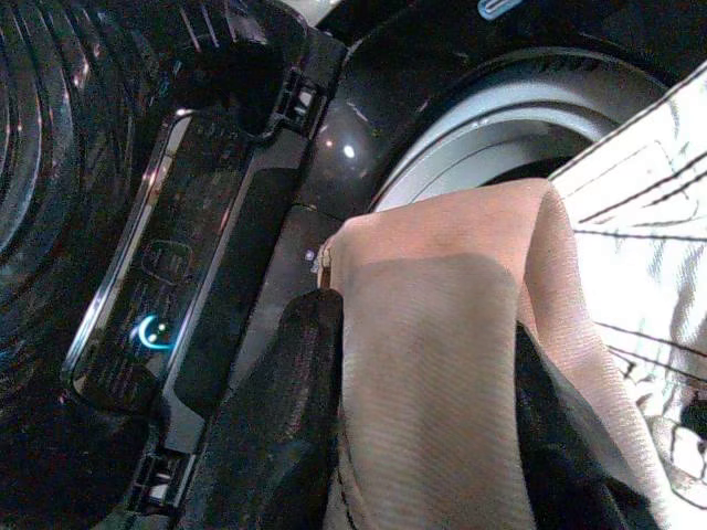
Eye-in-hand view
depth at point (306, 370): 6.6 cm.
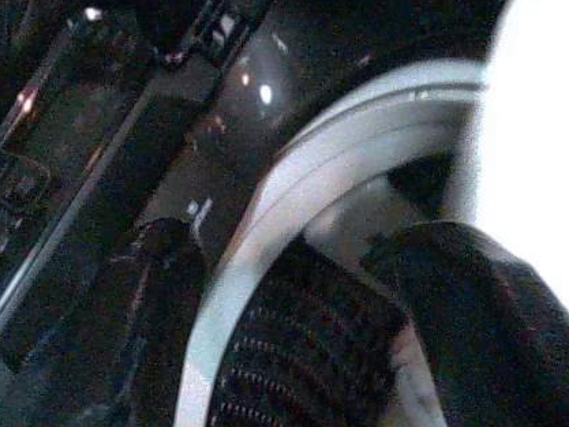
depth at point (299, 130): 48.6 cm.
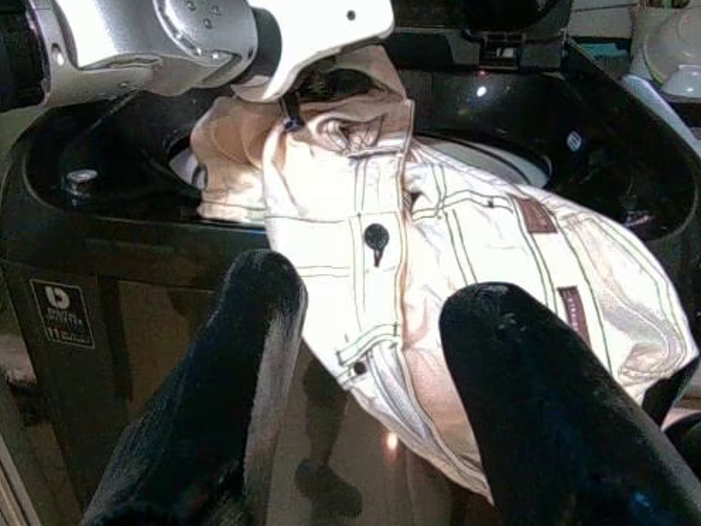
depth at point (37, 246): 44.0 cm.
